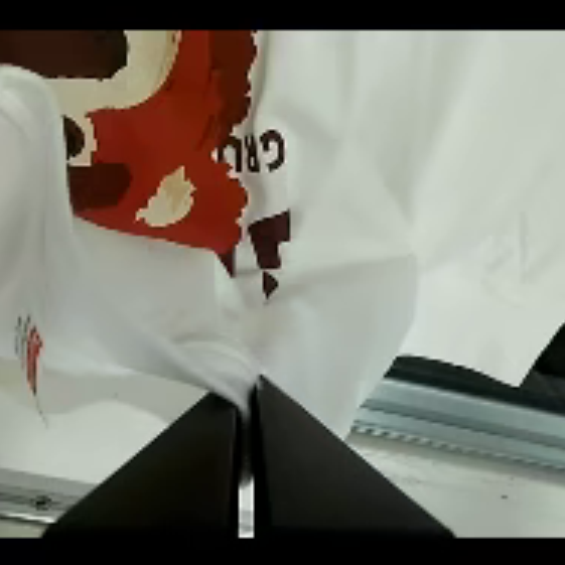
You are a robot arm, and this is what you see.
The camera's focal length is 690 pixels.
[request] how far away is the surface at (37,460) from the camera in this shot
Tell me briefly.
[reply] In this image, the depth of the surface at (37,460) is roughly 384 mm.
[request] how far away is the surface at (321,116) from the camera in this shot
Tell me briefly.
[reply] In this image, the depth of the surface at (321,116) is roughly 313 mm.
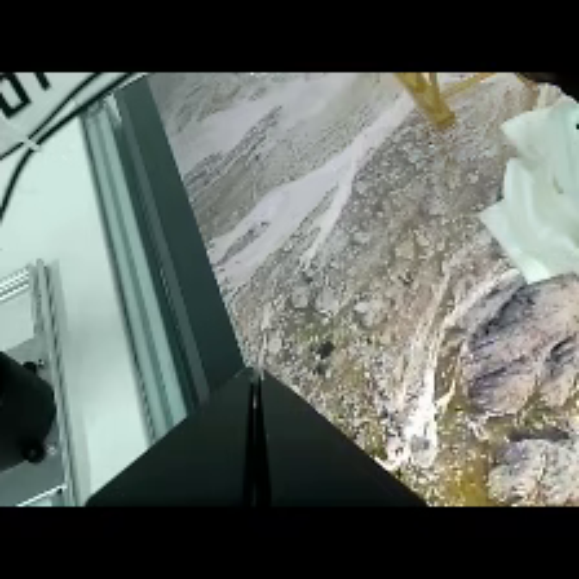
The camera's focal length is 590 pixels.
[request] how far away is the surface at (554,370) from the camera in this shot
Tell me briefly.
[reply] In this image, the depth of the surface at (554,370) is roughly 458 mm.
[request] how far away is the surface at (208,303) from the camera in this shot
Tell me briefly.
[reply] In this image, the depth of the surface at (208,303) is roughly 603 mm.
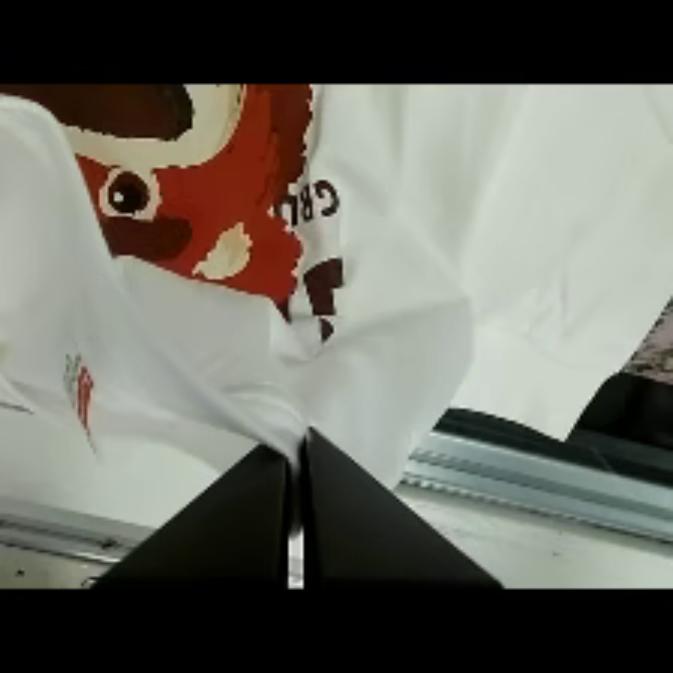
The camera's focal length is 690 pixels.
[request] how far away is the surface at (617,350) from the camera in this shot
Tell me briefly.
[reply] In this image, the depth of the surface at (617,350) is roughly 390 mm.
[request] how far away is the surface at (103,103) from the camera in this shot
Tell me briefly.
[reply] In this image, the depth of the surface at (103,103) is roughly 297 mm.
